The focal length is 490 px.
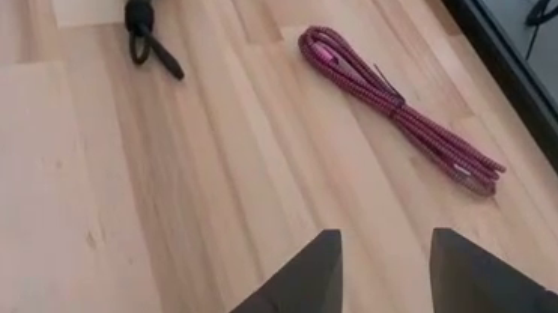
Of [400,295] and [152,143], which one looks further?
[152,143]

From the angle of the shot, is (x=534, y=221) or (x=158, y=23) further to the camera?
(x=158, y=23)

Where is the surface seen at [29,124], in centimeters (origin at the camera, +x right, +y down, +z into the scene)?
(-13.2, -1.7, 28.1)

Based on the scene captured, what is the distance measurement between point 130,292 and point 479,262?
19.7cm

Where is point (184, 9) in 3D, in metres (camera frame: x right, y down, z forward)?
(-0.063, -0.101, 0.348)

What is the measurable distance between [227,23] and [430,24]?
165 mm

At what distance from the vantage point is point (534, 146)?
1.112ft

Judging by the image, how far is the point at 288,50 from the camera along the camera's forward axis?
345 millimetres

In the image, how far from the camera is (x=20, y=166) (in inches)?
10.53

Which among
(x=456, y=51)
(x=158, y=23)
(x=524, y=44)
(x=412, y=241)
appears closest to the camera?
(x=412, y=241)

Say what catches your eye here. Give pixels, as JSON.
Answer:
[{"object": "small black cable", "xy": [143, 5]}, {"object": "maroon cable", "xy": [396, 110]}]

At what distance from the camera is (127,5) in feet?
1.061

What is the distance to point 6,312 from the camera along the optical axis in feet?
0.754

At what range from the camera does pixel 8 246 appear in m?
0.245

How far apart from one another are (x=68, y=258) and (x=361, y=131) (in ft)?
0.596

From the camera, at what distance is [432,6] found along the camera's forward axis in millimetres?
403

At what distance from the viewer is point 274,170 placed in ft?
0.954

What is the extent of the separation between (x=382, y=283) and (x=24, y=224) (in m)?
0.183
